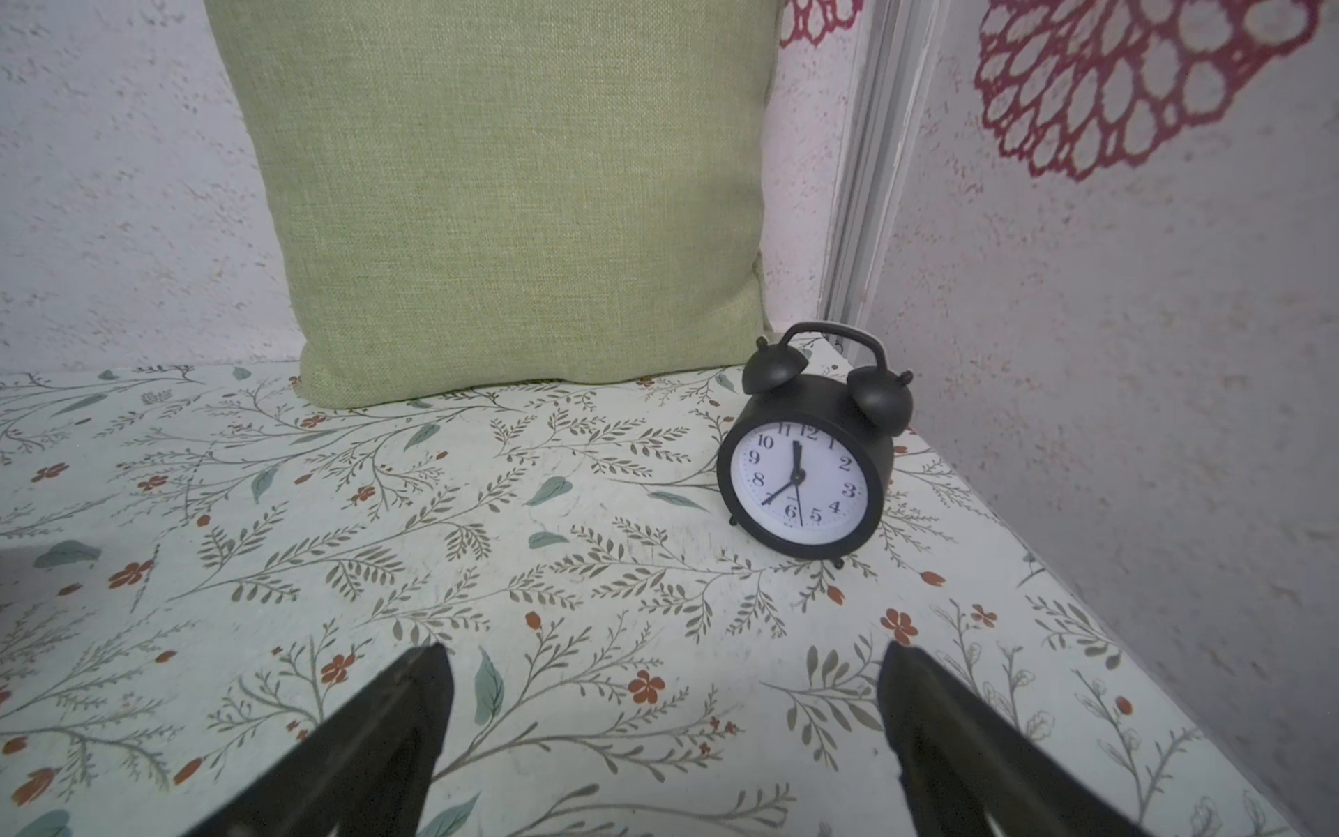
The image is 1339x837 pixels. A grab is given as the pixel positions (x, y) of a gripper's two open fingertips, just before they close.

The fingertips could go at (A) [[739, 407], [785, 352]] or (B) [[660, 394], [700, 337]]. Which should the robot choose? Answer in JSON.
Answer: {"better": "A", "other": "misses"}

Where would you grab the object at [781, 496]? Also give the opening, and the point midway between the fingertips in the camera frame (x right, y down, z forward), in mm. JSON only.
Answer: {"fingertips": [[811, 361], [922, 441]], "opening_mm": 79, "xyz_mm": [104, -6, 246]}

